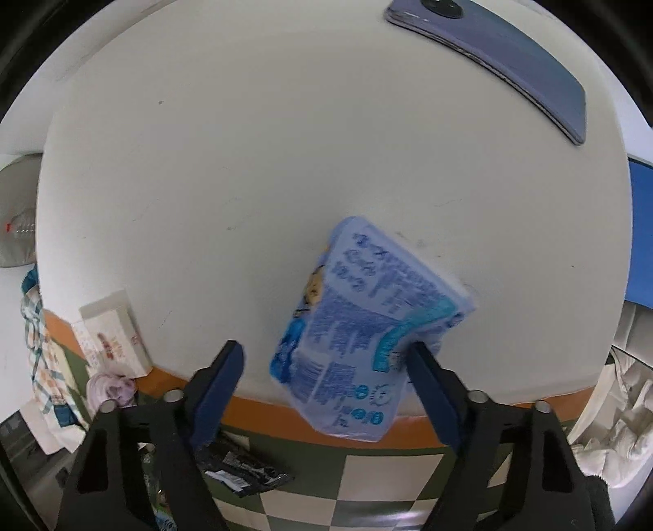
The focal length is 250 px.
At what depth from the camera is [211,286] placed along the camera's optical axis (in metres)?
0.120

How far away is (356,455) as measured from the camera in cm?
13.1

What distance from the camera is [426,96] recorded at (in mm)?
90

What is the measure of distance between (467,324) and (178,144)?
0.178 metres

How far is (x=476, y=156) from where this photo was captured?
3.63 inches

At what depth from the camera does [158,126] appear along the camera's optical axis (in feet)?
0.353

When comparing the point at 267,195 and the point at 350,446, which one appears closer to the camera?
the point at 267,195

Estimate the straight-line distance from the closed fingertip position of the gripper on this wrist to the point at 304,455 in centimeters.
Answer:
8.2

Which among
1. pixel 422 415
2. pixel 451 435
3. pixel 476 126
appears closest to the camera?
pixel 451 435

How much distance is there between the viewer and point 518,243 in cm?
9.6

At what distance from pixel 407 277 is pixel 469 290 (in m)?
0.036

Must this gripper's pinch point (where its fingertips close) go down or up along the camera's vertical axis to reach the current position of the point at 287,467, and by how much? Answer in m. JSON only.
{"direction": "down", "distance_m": 0.098}

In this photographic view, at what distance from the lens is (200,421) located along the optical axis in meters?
0.065

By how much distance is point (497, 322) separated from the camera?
0.105m

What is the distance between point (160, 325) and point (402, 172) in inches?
6.23

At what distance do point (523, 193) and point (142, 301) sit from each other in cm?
22.5

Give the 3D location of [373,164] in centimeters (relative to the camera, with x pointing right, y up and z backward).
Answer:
(2.2, 4.9, -10.0)

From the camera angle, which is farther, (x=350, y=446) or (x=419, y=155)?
(x=350, y=446)

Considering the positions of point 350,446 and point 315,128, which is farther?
point 350,446

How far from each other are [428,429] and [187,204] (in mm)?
184

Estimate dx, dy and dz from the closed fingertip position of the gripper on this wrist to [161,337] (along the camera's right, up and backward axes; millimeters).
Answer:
(-104, -1, -3)

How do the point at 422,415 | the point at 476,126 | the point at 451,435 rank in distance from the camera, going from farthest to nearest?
the point at 422,415 → the point at 476,126 → the point at 451,435

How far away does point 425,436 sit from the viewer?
120 mm

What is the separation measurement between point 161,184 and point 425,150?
13.8cm

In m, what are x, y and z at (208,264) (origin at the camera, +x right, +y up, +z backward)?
(-0.059, 0.007, -0.118)

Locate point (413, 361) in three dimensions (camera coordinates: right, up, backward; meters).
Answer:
(0.037, -0.035, -0.095)

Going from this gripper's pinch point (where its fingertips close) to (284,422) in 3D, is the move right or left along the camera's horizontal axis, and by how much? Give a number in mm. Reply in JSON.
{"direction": "left", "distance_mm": 24}
